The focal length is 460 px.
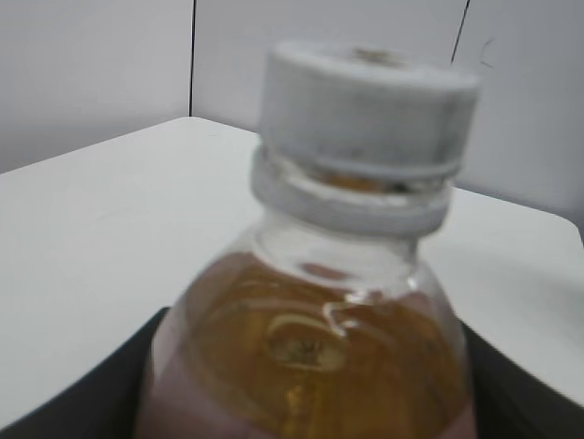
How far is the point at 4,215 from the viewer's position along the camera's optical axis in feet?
1.152

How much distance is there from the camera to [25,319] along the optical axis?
271 millimetres

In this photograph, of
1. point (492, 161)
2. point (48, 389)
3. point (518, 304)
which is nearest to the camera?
point (48, 389)

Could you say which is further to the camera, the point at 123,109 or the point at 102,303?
the point at 123,109

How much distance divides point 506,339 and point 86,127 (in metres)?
0.486

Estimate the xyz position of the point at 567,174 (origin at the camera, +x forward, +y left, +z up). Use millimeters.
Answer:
(512, -306, 51)

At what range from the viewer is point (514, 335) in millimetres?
318

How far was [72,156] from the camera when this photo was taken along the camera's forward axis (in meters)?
0.457

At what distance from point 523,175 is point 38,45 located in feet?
1.757

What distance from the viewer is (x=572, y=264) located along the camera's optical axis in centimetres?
43.5

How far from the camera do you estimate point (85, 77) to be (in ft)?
1.691

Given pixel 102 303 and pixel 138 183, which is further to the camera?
pixel 138 183

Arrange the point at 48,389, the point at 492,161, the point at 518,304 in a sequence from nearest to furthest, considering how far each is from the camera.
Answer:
the point at 48,389
the point at 518,304
the point at 492,161

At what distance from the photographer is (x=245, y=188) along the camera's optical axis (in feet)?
1.572

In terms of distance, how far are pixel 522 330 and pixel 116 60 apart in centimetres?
50.4

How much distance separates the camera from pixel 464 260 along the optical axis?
15.64 inches

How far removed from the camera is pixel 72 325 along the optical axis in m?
0.274

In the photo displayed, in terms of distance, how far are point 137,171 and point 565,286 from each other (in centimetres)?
40.6

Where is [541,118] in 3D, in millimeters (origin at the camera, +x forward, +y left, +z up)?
(501, -271, 110)

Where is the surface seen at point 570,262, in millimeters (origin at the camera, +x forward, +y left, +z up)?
(440, -264, -40)

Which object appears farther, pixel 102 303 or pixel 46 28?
pixel 46 28

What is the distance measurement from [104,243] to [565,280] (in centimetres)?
38.6

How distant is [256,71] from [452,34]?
251 millimetres
